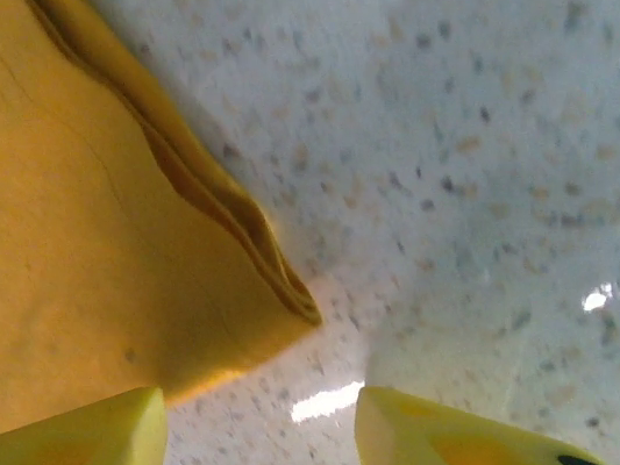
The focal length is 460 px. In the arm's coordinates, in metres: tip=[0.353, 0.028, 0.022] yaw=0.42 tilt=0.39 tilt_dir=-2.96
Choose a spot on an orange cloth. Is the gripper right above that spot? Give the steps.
Orange cloth: at (73, 258)
Going straight down, the gripper lands at: (280, 372)
Gap right in the picture ≈ -0.051 m
Gap up in the picture ≈ 0.023 m
Picture right, in the arm's axes = (cos(yaw), sin(yaw)) = (cos(0.42), sin(0.42)) = (0.913, 0.408)
Picture up, in the arm's axes = (-sin(yaw), cos(yaw)) = (-0.408, 0.913)
Move = gap right × picture right + gap up × picture up = -0.051 × (0.913, 0.408) + 0.023 × (-0.408, 0.913) = (-0.056, 0.000) m
Goal = tip + move = (0.353, 0.028) + (-0.056, 0.000) = (0.297, 0.028) m
Length of the move = √((-0.056)² + 0.000²) = 0.056 m
Lined up (within 0.02 m)? 0.056 ≥ 0.02, so no
